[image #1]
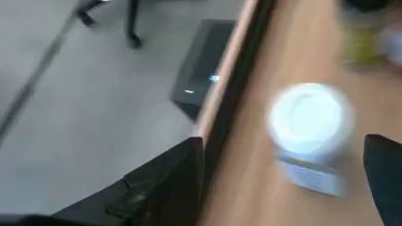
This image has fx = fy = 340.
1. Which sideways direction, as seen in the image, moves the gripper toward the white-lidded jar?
Right.
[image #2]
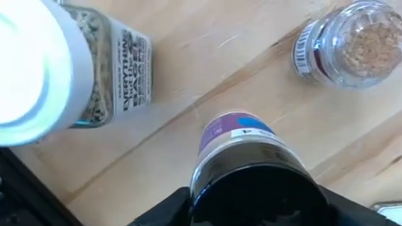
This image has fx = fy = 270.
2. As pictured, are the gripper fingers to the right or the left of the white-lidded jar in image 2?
Right.
